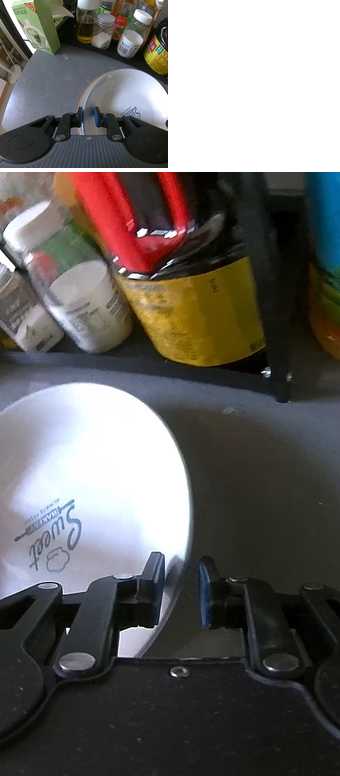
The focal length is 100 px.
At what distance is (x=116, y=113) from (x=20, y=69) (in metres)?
1.324

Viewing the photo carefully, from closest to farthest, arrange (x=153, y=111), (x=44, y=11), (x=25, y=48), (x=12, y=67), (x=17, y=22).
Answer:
(x=44, y=11), (x=153, y=111), (x=17, y=22), (x=25, y=48), (x=12, y=67)

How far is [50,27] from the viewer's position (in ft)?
0.590

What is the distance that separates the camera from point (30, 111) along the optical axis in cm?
20.3

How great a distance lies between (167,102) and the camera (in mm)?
151

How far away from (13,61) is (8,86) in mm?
376

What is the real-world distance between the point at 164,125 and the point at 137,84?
0.116 m

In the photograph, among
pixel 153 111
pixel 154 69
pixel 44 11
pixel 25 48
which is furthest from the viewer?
pixel 25 48

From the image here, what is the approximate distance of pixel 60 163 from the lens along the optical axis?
0.036 m

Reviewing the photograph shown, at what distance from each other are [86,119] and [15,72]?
4.485 ft

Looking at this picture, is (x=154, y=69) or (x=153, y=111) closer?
(x=153, y=111)

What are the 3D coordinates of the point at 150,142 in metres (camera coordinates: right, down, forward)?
(0.045, 0.039, 0.044)

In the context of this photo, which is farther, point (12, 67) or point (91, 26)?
point (12, 67)

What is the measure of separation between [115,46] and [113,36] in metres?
0.030

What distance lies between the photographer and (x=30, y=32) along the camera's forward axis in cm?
18.7

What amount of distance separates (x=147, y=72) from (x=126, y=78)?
0.331ft

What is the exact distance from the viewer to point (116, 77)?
0.597 feet

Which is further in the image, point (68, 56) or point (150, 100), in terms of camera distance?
point (68, 56)

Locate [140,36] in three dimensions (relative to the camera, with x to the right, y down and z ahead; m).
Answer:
(0.128, -0.110, 0.173)

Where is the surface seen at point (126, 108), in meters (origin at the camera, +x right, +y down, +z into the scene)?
(0.088, 0.051, 0.182)

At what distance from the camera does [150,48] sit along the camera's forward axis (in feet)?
0.616

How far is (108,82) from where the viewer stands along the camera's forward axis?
18.0cm

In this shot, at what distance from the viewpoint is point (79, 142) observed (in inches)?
2.15
